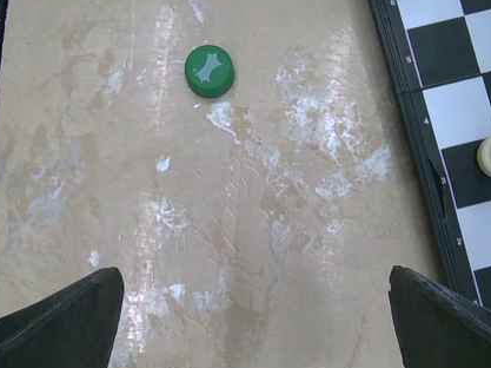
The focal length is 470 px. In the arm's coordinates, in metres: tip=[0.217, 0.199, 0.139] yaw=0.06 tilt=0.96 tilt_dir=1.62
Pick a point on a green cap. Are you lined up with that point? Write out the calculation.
Green cap: at (208, 67)
Spot straight below the gripper: (252, 270)
Gap right in the picture ~ -0.027 m
Gap up in the picture ~ 0.119 m
Picture right, in the arm's axes = (cos(yaw), sin(yaw)) = (cos(0.06), sin(0.06)) = (0.998, 0.060)
Picture up, in the arm's axes = (-sin(yaw), cos(yaw)) = (-0.060, 0.998)
Move = gap right * picture right + gap up * picture up = -0.027 * (0.998, 0.060) + 0.119 * (-0.060, 0.998) = (-0.034, 0.117) m
Target = tip + move = (0.217, 0.199) + (-0.034, 0.117) = (0.183, 0.316) m
Length of the move = sqrt((-0.034)**2 + 0.117**2) = 0.122 m
Lined up (within 0.02 m)? 0.122 >= 0.02, so no
